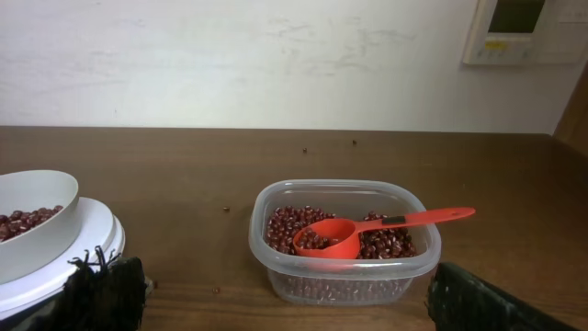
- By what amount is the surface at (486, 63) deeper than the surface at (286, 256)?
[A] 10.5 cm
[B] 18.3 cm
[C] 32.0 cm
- C
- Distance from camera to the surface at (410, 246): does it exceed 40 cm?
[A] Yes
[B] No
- B
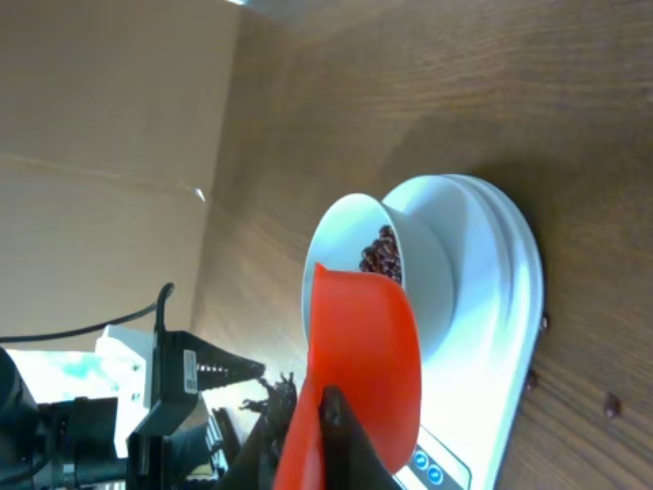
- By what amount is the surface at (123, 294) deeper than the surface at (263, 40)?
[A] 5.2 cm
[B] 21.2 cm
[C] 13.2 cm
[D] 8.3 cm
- B
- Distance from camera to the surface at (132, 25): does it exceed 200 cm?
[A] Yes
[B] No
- B
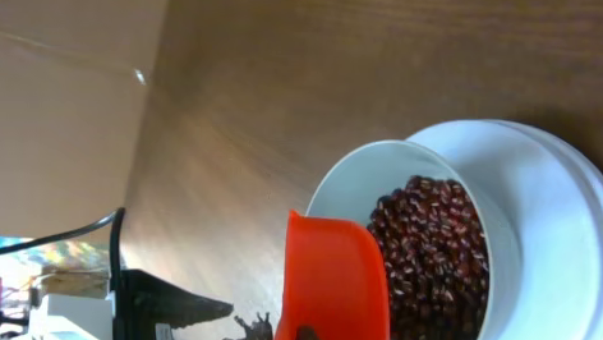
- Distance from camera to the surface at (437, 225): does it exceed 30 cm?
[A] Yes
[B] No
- B
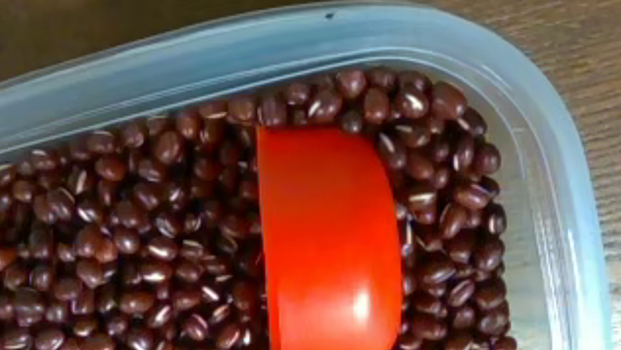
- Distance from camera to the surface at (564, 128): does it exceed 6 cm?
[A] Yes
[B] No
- A
